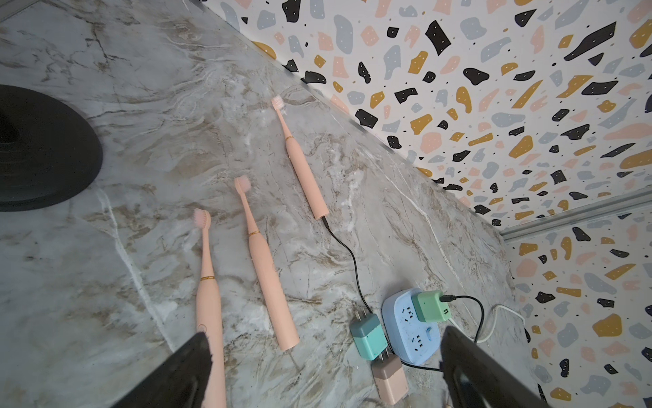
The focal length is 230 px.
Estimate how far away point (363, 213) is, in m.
0.44
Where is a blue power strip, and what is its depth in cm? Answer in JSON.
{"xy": [409, 336], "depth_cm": 35.6}
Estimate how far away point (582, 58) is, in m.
0.40
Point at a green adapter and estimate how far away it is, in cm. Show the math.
Pixel: (430, 306)
Edges: (415, 312), (443, 302)
Size in pixels = √((443 - 415)² + (312 - 302)²) = 30 px
Actual size ≈ 4.7 cm
Depth = focal length · actual size / size in pixels = 230 · 4.7 / 30 = 36.0 cm
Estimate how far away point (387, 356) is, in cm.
34.3
